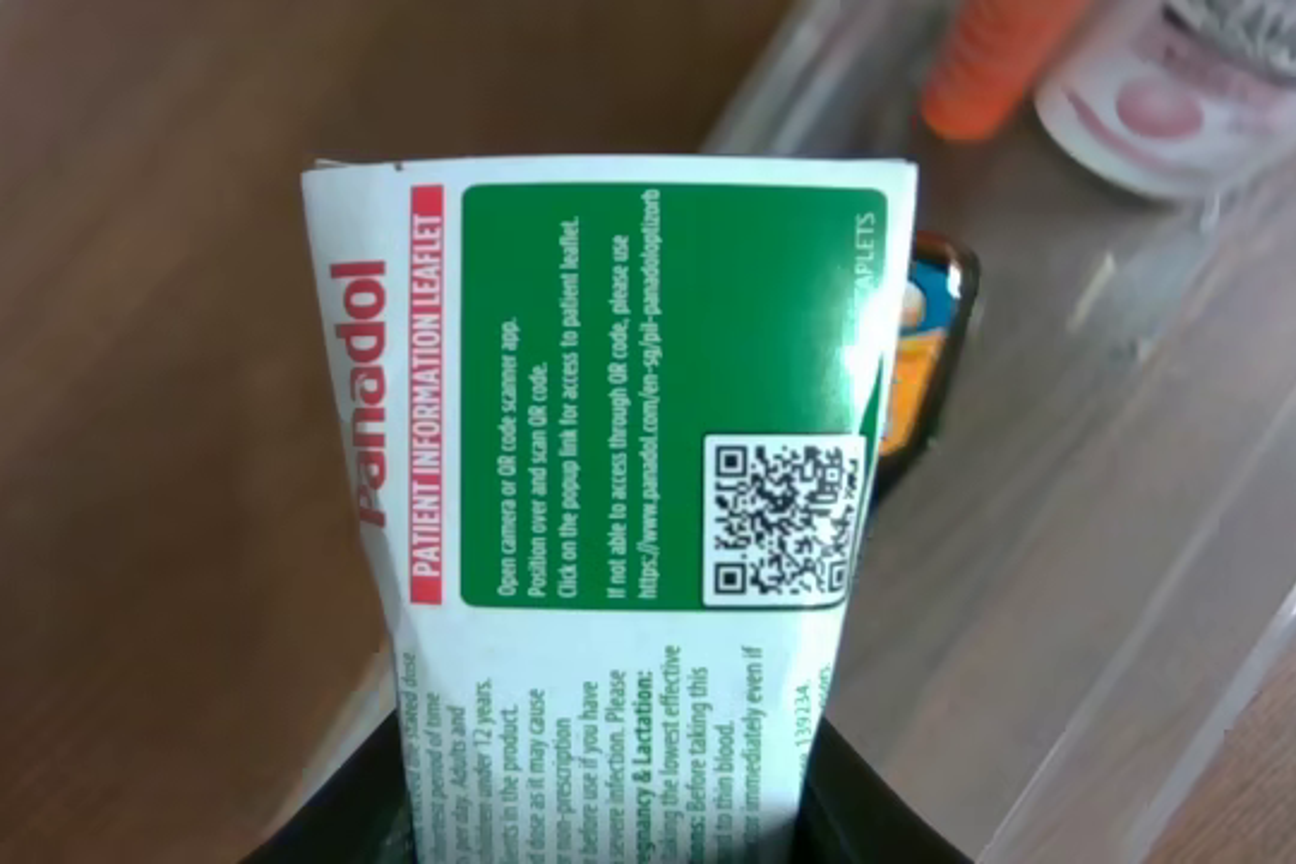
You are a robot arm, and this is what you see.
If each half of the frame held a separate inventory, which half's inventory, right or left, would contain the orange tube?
Right.
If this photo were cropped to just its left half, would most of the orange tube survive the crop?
No.
